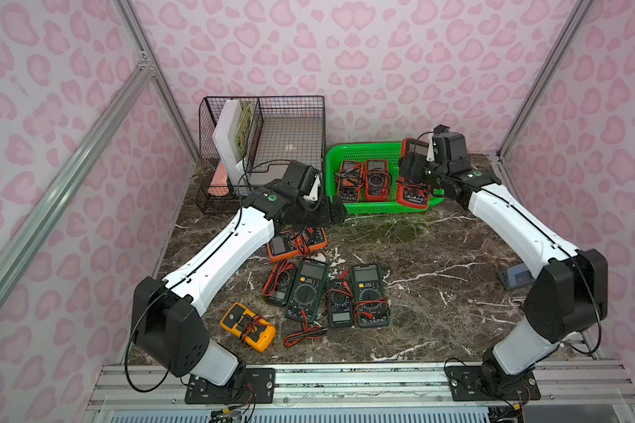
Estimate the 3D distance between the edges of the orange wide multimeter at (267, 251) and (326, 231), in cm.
18.5
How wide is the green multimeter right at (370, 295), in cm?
9.1
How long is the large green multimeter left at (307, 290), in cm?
16.9
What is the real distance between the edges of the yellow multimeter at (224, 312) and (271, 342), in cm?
14.6
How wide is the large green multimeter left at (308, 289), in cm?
9.4
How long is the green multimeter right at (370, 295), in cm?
16.7
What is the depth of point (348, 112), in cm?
112.9
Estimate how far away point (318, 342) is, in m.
0.813
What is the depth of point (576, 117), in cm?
91.5
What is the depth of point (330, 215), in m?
0.710
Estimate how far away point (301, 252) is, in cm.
93.5
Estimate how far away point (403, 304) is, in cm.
87.4
